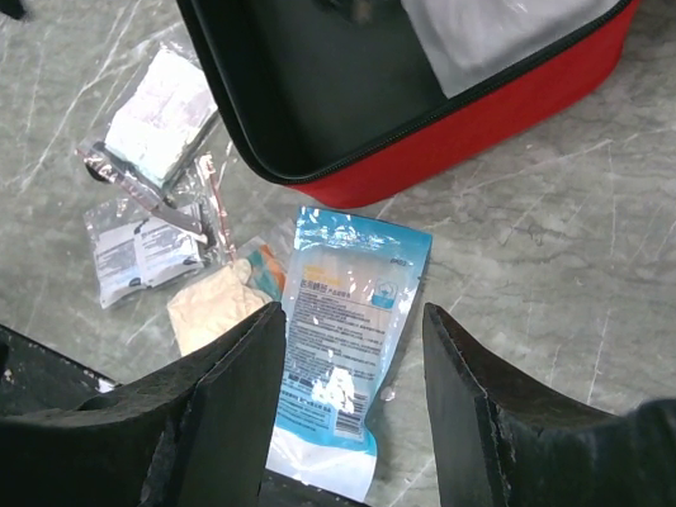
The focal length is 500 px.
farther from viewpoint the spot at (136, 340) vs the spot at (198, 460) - the spot at (136, 340)
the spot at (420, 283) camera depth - 13 inches
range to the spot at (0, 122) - 19 inches
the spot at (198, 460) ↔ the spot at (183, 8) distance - 12 inches
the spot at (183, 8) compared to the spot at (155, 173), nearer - the spot at (183, 8)
